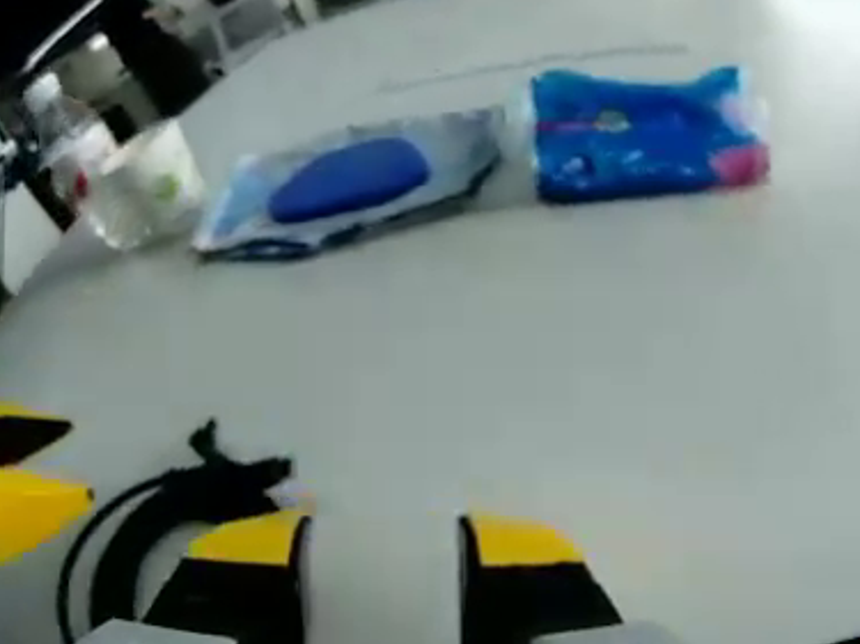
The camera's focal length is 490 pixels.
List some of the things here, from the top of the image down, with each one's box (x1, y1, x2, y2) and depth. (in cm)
- blue tissue pack: [530, 66, 768, 204], 22.8 cm
- clear plastic bottle: [23, 71, 149, 250], 33.1 cm
- blue tissue pack: [193, 108, 505, 261], 29.1 cm

